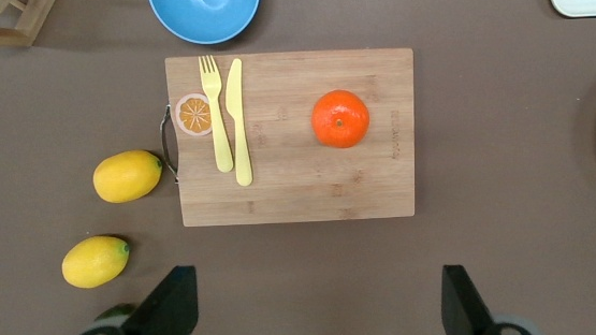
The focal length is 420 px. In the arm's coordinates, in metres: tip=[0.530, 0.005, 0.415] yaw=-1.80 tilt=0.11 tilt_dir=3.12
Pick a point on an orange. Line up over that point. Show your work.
Orange: pixel (339, 118)
Going straight down, the gripper lands at: (331, 111)
Offset right in the picture ≈ 0.010 m
Offset up in the picture ≈ -0.008 m
Picture right, in the arm's axes = (cos(yaw), sin(yaw)) = (cos(-1.80), sin(-1.80)) = (-0.227, -0.974)
Picture up, in the arm's axes = (-sin(yaw), cos(yaw)) = (0.974, -0.227)
Move = offset right × picture right + offset up × picture up = 0.010 × (-0.227, -0.974) + (-0.008) × (0.974, -0.227) = (-0.010, -0.008) m
Goal = tip + move = (0.530, 0.005) + (-0.010, -0.008) = (0.520, -0.003) m
Distance to move = √((-0.010)² + (-0.008)²) = 0.013 m
Lined up before moving (within 0.02 m)? 0.013 < 0.02, so yes
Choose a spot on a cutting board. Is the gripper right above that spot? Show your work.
Cutting board: pixel (306, 181)
Going straight down, the gripper lands at: (331, 111)
Offset right in the picture ≈ -0.039 m
Offset up in the picture ≈ -0.108 m
Picture right, in the arm's axes = (cos(yaw), sin(yaw)) = (cos(-1.80), sin(-1.80)) = (-0.227, -0.974)
Picture up, in the arm's axes = (-sin(yaw), cos(yaw)) = (0.974, -0.227)
Move = offset right × picture right + offset up × picture up = -0.039 × (-0.227, -0.974) + (-0.108) × (0.974, -0.227) = (-0.096, 0.063) m
Goal = tip + move = (0.530, 0.005) + (-0.096, 0.063) = (0.434, 0.068) m
Distance to move = √((-0.096)² + 0.063²) = 0.115 m
Lined up (within 0.02 m)? 0.115 ≥ 0.02, so no
